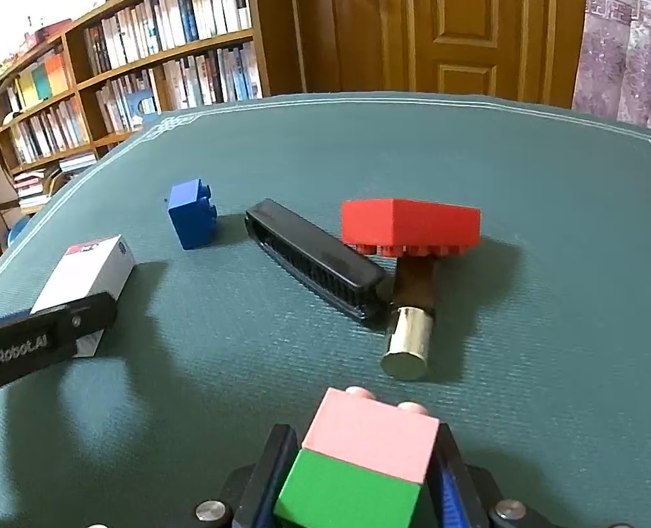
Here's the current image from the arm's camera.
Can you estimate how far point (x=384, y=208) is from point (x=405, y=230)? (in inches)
0.5 in
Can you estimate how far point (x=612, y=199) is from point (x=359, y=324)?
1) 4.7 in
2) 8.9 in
2)
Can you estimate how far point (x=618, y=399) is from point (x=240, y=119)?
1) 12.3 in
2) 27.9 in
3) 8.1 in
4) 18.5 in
4)
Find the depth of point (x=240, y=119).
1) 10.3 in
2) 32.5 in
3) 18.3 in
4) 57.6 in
3)
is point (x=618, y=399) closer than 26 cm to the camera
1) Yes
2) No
1)
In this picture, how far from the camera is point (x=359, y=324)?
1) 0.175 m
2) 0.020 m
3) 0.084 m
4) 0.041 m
1)
